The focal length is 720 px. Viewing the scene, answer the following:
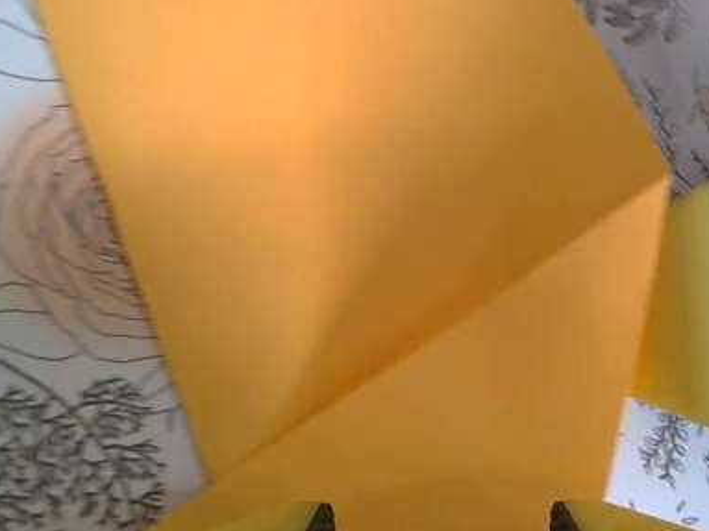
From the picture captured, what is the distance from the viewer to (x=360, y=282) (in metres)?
0.131

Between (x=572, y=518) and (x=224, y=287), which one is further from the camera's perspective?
(x=224, y=287)

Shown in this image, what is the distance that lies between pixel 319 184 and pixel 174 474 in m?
0.054

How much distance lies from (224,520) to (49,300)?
41mm

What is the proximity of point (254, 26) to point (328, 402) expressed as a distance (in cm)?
6.7

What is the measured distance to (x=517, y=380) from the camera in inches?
4.81

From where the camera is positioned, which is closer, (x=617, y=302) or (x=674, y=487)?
(x=617, y=302)

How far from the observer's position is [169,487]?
10.9cm

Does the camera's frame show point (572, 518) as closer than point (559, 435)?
Yes

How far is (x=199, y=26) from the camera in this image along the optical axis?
0.412 ft

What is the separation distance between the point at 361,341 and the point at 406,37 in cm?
6.3

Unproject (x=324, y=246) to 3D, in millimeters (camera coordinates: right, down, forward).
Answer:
(-5, -3, 129)

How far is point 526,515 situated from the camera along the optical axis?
4.86 inches

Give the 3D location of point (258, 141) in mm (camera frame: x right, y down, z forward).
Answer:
(-16, -21, 127)

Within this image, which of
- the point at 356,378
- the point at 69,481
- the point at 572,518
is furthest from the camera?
the point at 356,378

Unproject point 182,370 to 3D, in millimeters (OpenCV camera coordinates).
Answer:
(-26, 16, 114)

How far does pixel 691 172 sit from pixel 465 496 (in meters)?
0.117

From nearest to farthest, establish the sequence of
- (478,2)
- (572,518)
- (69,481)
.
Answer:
1. (572,518)
2. (69,481)
3. (478,2)

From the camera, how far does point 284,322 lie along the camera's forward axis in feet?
0.403

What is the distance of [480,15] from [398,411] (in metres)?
0.090

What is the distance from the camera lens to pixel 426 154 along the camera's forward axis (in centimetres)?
14.4

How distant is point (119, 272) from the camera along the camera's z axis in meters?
0.112

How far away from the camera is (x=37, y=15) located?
0.373 ft
